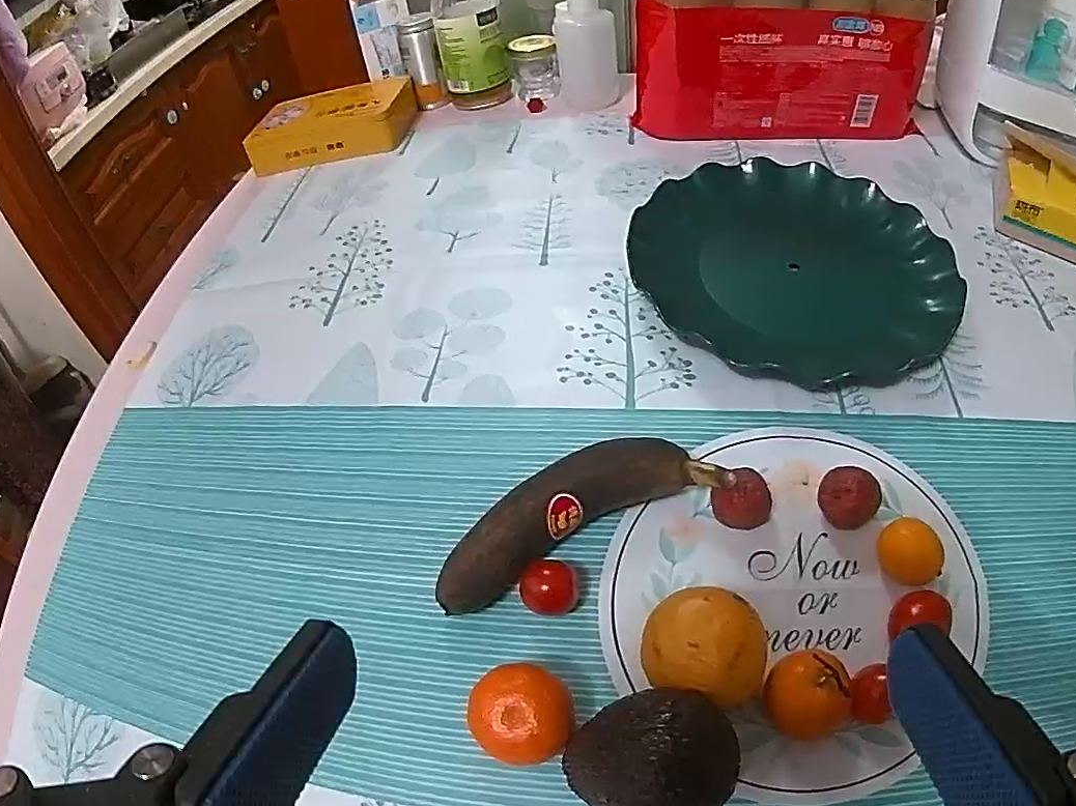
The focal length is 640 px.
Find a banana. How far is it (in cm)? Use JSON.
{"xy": [620, 471], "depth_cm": 31.3}
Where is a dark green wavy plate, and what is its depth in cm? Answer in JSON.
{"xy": [811, 280], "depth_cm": 42.0}
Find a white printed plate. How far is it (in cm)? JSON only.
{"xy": [816, 584], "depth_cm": 30.4}
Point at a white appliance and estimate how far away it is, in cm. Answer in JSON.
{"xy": [1041, 47], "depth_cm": 46.4}
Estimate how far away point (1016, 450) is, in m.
0.34
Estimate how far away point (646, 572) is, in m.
0.31
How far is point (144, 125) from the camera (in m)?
1.06
